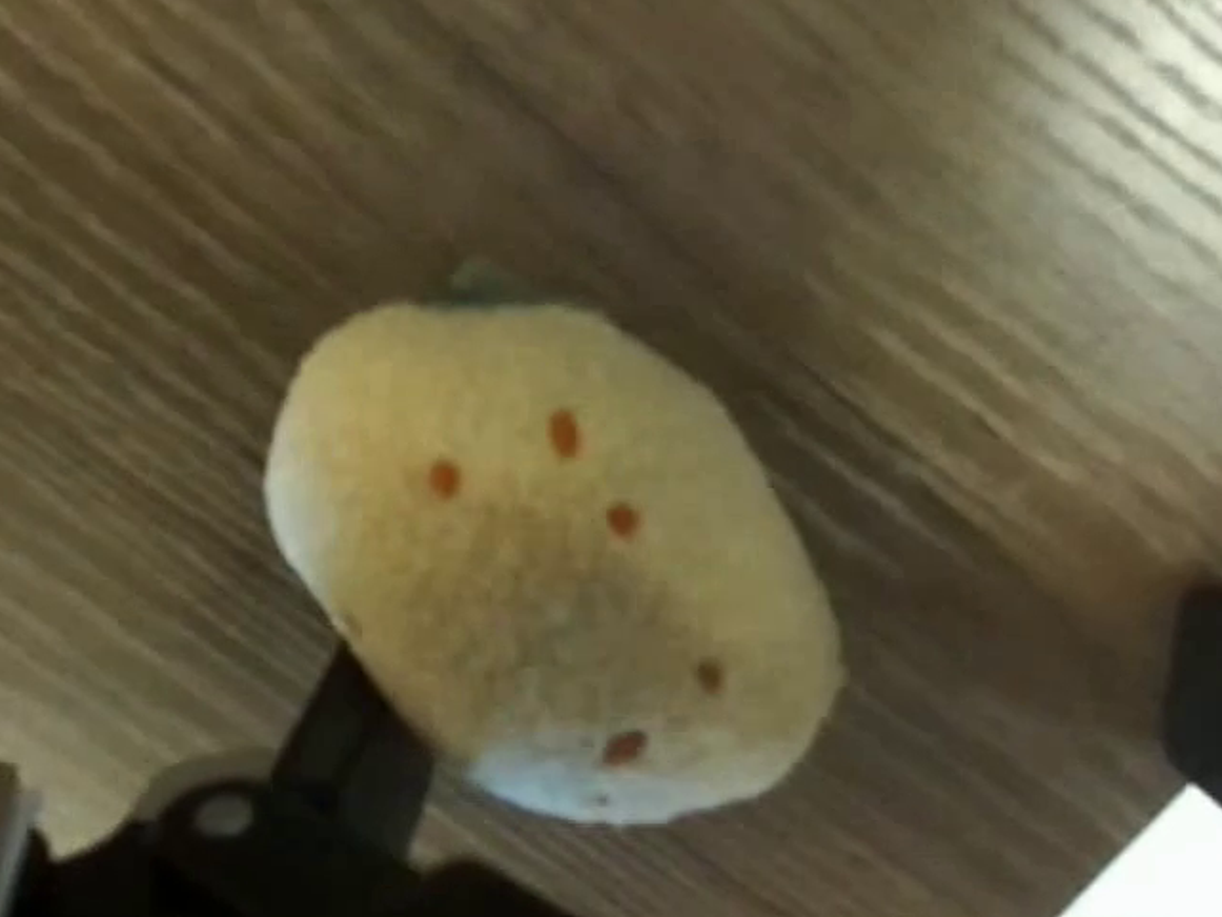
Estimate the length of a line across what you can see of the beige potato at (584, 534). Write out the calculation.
Real size ≈ 4.2 cm
Edge pixels: (376, 682), (737, 427)
Apparent size = √((737 - 376)² + (682 - 427)²) = 442 px
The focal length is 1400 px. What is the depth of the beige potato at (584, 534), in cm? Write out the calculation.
Depth = focal length × real size / apparent size = 1400 × 4.2 / 442 = 13.3 cm
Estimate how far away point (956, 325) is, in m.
0.14
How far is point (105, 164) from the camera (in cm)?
13.9
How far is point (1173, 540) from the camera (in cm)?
15.3
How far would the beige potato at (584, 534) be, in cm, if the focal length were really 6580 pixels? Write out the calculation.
Depth = focal length × real size / apparent size = 6580 × 4.2 / 442 = 62.5 cm
